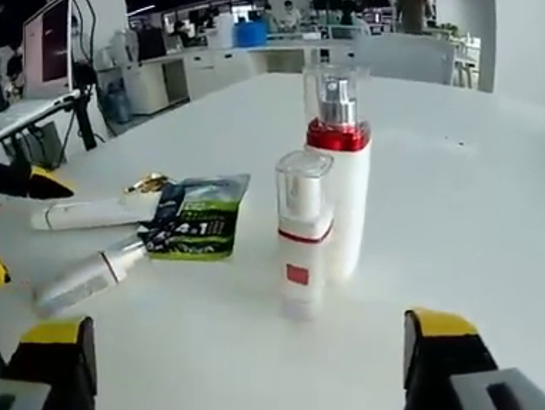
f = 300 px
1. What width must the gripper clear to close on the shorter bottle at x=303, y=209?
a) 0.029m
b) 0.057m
a
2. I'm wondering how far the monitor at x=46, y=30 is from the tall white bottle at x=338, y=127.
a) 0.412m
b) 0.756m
b
